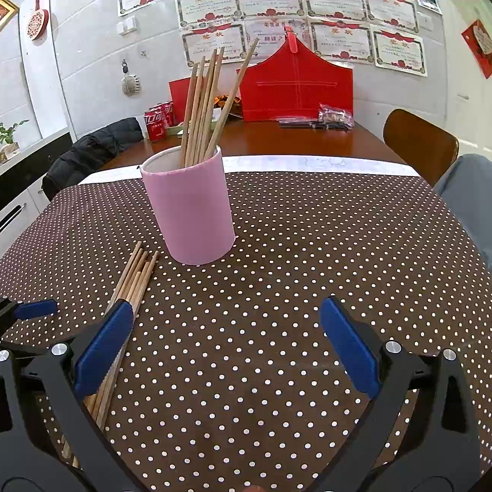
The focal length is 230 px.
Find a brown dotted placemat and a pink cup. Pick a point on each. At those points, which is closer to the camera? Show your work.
Brown dotted placemat: pixel (235, 391), depth ≈ 14.2 cm
Pink cup: pixel (190, 200), depth ≈ 20.4 cm
Compare the depths: 14.2 < 20.4
Closer: brown dotted placemat
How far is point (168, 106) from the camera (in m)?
0.809
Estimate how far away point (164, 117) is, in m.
0.766
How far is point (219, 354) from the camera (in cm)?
16.9
